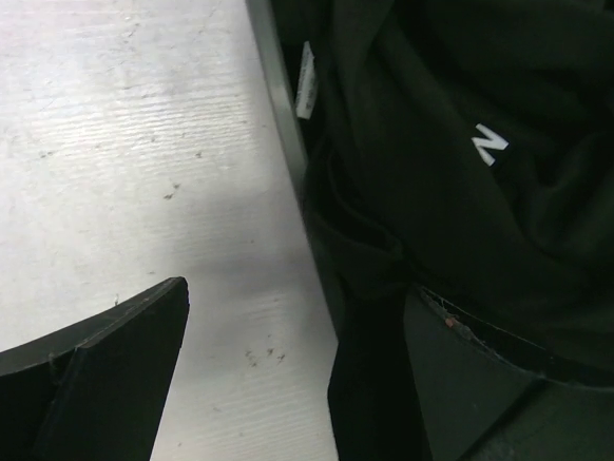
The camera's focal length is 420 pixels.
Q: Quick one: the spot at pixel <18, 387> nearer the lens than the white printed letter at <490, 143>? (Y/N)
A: Y
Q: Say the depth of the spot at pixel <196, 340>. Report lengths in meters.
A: 0.224m
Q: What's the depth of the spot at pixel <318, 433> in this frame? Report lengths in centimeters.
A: 24.6cm
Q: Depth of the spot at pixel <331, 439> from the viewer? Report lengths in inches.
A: 9.8in
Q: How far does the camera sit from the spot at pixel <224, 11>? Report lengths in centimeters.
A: 20.4cm
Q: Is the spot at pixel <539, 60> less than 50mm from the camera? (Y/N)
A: N
